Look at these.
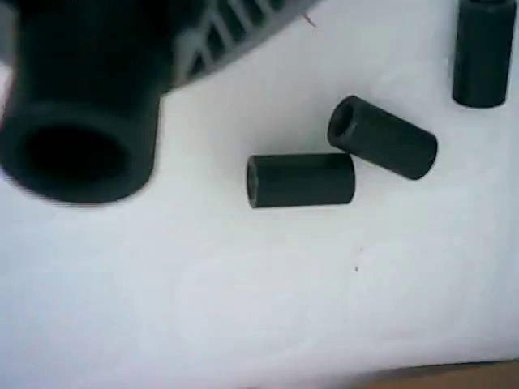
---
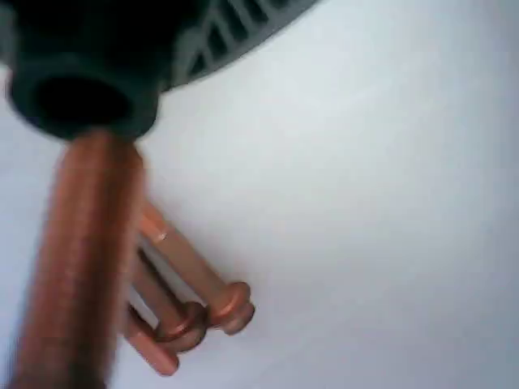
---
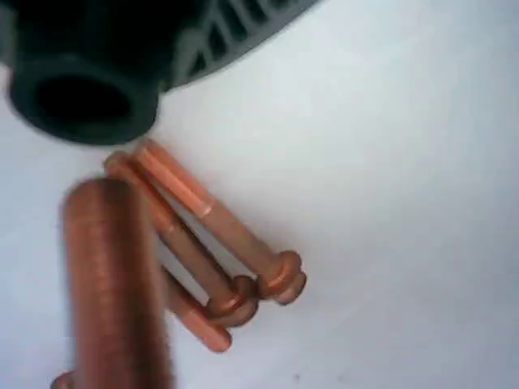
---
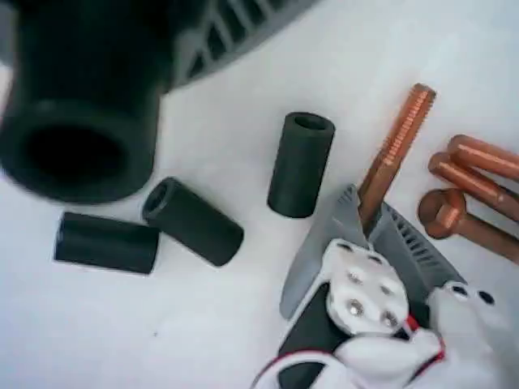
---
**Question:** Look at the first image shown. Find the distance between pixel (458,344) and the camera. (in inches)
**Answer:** Around 8.3 inches.

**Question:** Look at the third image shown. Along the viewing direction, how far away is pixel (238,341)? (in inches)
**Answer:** Around 8.5 inches.

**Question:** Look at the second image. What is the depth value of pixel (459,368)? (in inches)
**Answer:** Around 8.4 inches.

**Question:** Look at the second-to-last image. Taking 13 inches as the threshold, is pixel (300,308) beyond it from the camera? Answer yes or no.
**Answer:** No.

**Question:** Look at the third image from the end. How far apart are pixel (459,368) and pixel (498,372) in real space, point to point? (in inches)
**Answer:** Around 0.9 inches.

